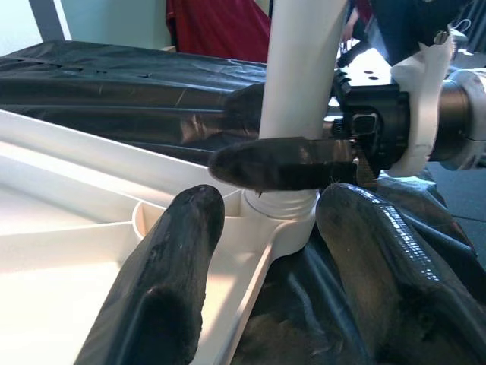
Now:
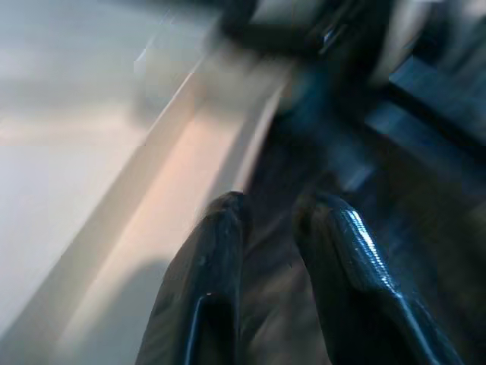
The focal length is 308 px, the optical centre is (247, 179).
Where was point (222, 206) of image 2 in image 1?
on the gripper
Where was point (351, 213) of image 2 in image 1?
on the gripper
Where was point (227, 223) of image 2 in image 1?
on the gripper
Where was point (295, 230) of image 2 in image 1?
on the gripper
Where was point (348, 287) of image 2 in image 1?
on the gripper
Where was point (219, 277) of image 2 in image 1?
on the gripper
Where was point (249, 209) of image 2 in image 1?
on the gripper
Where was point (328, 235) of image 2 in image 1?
on the gripper
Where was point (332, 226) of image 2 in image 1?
on the gripper
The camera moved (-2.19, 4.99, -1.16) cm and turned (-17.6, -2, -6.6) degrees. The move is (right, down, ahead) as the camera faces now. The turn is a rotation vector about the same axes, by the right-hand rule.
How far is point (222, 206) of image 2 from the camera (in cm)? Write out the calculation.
Same point in image 1: it moves with the camera, so can't triangulate
Estimated depth: about 8.5 cm
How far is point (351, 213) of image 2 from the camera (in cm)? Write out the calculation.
Same point in image 1: it moves with the camera, so can't triangulate
Estimated depth: about 7.8 cm
